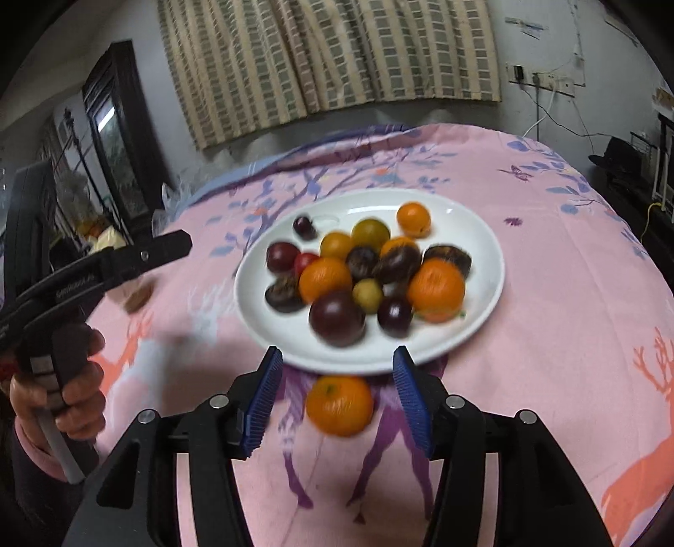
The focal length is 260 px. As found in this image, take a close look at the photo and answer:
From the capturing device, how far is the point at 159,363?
0.229 m

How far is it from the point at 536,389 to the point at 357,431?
13.0cm

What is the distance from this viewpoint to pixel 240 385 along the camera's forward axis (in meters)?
0.085

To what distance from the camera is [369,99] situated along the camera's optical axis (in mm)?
775

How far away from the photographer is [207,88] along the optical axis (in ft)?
2.679

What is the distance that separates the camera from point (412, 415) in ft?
0.277

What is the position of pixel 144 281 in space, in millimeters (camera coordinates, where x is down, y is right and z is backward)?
(-9, -312, -331)

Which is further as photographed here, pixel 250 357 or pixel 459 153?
pixel 459 153

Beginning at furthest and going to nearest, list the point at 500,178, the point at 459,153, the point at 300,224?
the point at 459,153 > the point at 500,178 > the point at 300,224

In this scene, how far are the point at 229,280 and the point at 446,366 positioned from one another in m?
0.263

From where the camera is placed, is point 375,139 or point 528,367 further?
point 375,139

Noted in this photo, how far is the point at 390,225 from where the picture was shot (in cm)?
29.9

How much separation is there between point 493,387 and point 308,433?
13.3 centimetres

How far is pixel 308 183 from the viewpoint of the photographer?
472 mm

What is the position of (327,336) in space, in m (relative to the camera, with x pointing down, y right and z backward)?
(0.035, -0.008, -0.181)

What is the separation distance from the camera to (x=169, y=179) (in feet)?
4.423

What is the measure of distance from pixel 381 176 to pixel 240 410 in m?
0.437

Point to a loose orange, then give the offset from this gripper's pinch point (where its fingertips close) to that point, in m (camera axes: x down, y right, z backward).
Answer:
(339, 404), offset (0.033, 0.000, -0.013)
